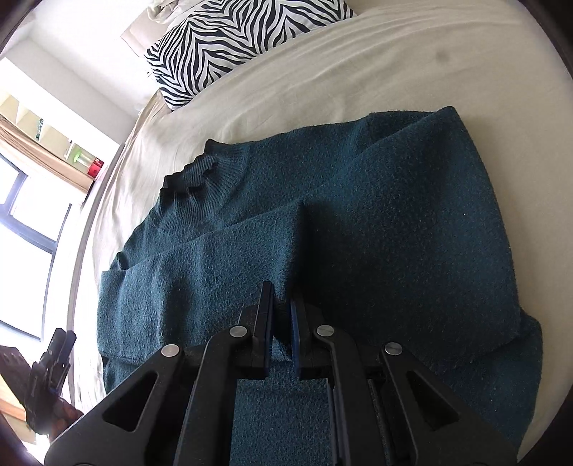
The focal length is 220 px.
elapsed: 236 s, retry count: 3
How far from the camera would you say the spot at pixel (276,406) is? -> About 0.102 m from the camera.
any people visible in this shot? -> No, none visible
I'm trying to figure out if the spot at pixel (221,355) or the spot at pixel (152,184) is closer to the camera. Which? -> Closer: the spot at pixel (221,355)
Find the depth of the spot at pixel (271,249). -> Roughly 0.144 m.
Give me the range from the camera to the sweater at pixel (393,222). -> Somewhere near 0.110 m.
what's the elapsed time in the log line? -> The elapsed time is 236 s.
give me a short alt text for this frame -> Dark garment being folded on a bed
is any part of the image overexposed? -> Yes, the window area on the left is blown out to white.
